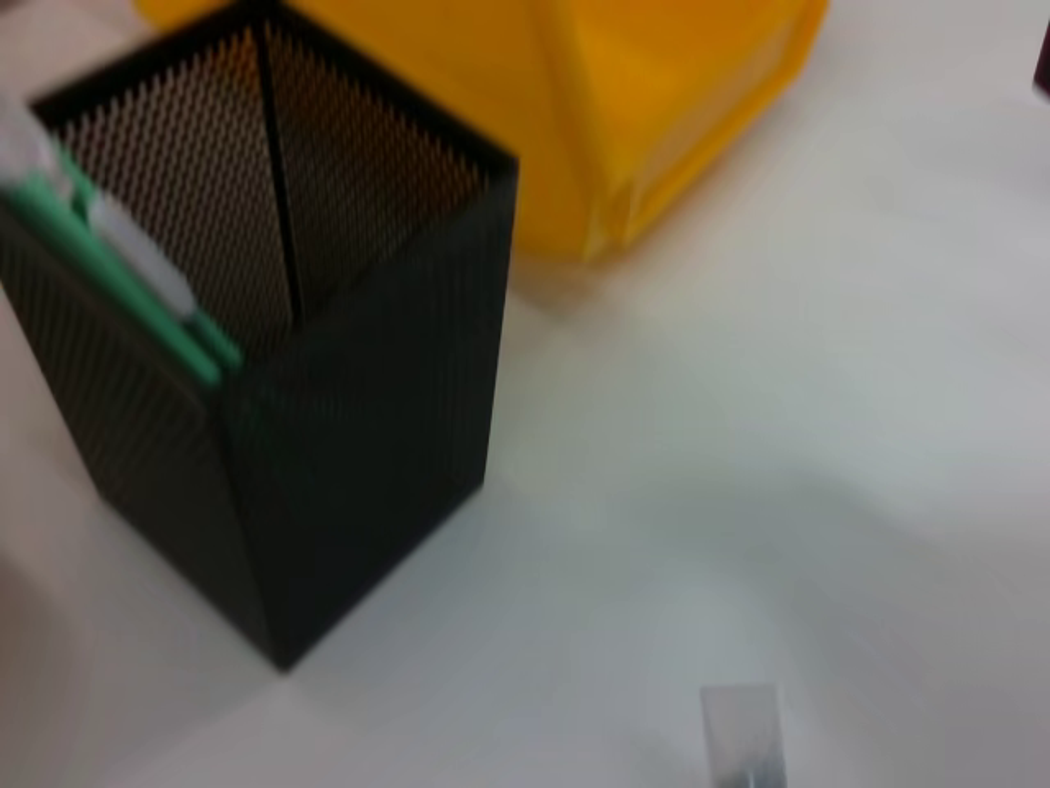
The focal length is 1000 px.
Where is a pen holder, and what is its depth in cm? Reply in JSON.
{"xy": [314, 412], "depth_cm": 17.2}
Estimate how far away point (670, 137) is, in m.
0.28
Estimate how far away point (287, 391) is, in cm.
16.1
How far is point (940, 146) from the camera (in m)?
0.36
